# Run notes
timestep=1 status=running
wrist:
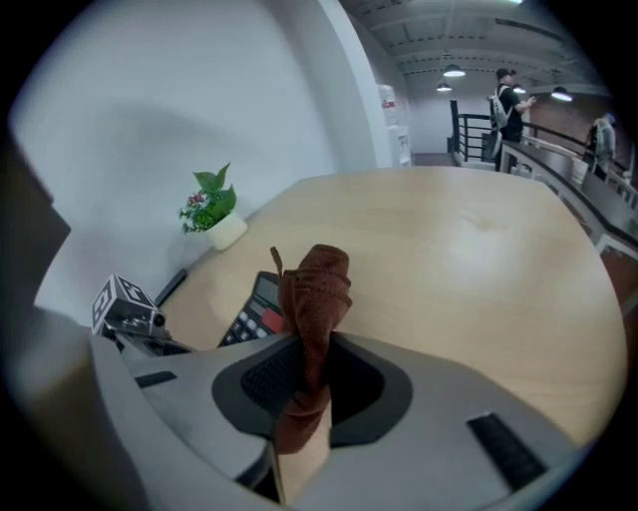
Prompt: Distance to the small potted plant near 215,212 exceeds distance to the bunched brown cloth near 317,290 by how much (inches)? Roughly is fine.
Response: Roughly 10 inches

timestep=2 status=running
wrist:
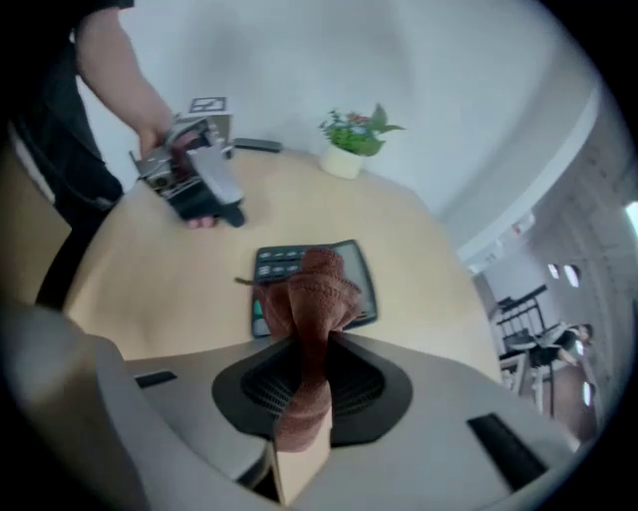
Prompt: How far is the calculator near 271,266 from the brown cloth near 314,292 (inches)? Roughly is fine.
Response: Roughly 4 inches

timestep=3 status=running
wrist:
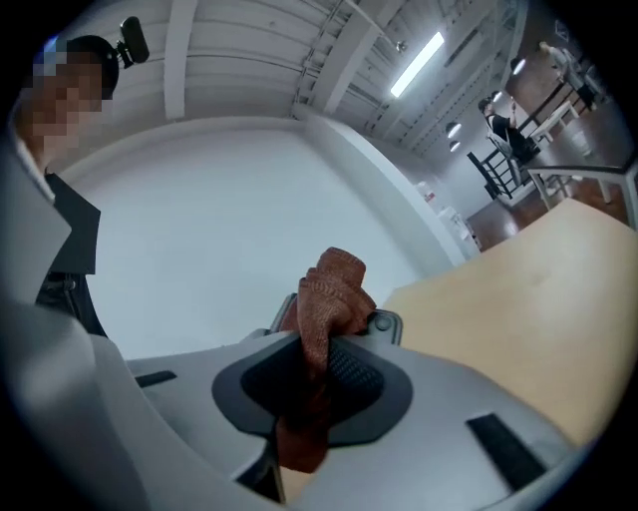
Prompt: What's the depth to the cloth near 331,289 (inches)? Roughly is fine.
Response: Roughly 4 inches

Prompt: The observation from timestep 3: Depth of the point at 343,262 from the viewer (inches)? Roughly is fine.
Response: Roughly 4 inches

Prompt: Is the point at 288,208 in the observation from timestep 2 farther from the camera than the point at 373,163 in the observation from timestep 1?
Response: Nope

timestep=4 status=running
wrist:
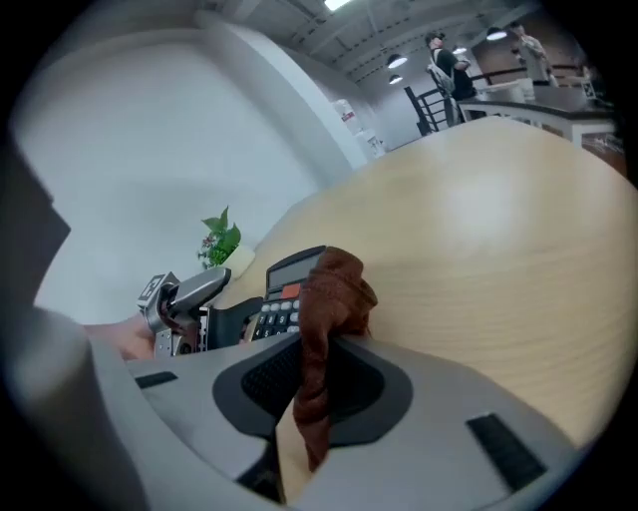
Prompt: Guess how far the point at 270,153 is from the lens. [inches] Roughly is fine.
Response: Roughly 32 inches

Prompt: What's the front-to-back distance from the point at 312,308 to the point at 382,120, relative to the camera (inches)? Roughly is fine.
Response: Roughly 120 inches

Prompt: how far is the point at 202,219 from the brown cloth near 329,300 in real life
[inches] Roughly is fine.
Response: Roughly 26 inches

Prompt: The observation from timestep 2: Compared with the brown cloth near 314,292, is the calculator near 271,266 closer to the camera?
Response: Nope

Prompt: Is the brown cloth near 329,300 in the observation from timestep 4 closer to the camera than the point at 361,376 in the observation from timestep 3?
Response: Nope

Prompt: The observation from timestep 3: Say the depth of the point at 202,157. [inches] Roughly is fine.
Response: Roughly 30 inches

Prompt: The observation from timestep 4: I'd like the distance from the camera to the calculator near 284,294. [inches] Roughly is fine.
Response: Roughly 7 inches

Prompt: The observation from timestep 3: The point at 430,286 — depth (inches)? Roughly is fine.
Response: Roughly 23 inches

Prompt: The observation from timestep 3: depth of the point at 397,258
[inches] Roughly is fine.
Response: Roughly 42 inches

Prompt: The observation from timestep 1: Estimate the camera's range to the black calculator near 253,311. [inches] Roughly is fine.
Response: Roughly 7 inches

